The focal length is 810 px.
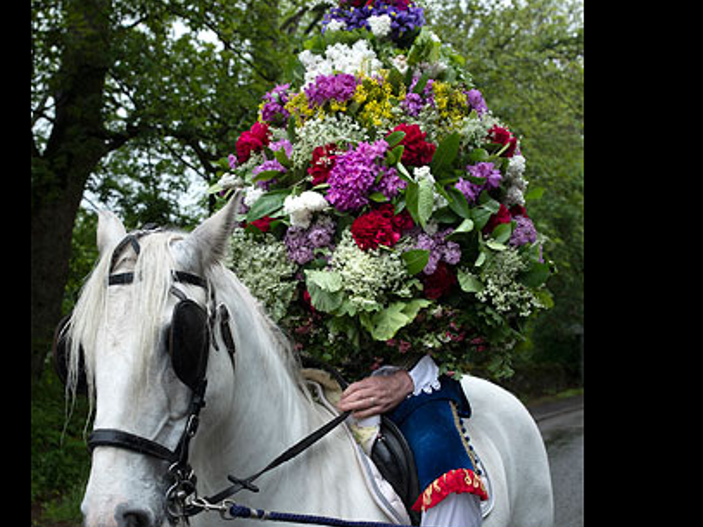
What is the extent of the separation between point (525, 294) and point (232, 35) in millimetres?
6819

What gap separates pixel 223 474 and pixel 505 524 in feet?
4.85

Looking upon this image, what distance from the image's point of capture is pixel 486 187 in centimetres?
321

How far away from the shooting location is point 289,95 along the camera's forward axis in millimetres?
3419

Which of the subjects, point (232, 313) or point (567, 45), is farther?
point (567, 45)

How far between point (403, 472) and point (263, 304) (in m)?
0.79

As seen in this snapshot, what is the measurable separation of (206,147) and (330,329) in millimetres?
8221

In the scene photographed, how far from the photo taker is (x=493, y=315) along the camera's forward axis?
9.85ft

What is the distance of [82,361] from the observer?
84.4 inches

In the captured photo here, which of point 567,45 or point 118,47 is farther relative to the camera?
point 567,45

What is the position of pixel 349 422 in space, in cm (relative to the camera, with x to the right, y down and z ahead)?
(-1, 59, 298)

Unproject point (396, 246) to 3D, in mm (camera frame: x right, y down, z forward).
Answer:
(159, -60, 2897)

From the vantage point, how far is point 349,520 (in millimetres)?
2474

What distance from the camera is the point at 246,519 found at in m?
2.45

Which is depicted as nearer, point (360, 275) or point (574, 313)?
point (360, 275)

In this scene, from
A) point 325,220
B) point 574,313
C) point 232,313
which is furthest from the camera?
point 574,313

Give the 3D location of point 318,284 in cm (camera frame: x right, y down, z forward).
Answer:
(-11, 7, 279)

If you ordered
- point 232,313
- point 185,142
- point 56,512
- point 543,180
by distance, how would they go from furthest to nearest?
1. point 543,180
2. point 185,142
3. point 56,512
4. point 232,313

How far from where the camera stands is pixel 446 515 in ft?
9.20

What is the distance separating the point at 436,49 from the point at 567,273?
59.4 ft

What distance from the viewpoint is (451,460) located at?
285 cm

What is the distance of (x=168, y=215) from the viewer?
10765 mm

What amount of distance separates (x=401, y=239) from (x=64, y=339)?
1247 mm
